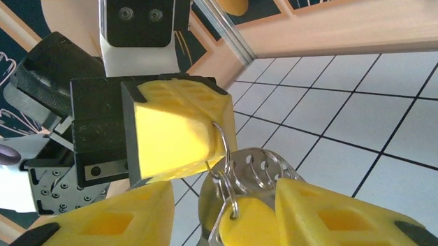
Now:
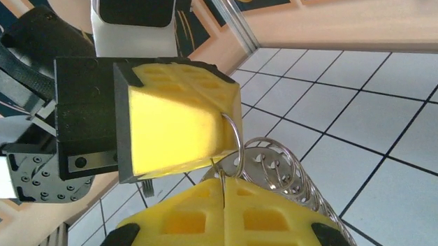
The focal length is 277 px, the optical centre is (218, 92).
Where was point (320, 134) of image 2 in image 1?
[318, 137]
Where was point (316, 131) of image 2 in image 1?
[313, 134]
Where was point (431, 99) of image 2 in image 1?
[420, 95]
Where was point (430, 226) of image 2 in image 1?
[426, 217]
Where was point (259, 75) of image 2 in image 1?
[256, 85]
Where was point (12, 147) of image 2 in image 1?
moved
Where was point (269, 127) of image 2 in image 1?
[268, 134]
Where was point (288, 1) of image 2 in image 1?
[279, 12]
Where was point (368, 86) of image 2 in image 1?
[360, 87]
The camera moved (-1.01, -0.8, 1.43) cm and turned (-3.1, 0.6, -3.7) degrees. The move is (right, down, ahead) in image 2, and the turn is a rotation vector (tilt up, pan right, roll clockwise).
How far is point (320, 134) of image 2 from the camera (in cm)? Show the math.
Same point in image 1: (318, 137)
Lens distortion: small
Without the rotation = (318, 137) rotated by (3.1, -0.6, 3.7) degrees = (311, 128)
Shift in x = 311 - 320 = -9 px, too small to triangulate
Depth: about 43.4 cm
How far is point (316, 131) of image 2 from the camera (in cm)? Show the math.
Same point in image 1: (313, 134)
Lens distortion: small
Without the rotation = (313, 134) rotated by (3.1, -0.6, 3.7) degrees = (307, 125)
Shift in x = 307 - 316 = -9 px, too small to triangulate
Depth: about 44.4 cm
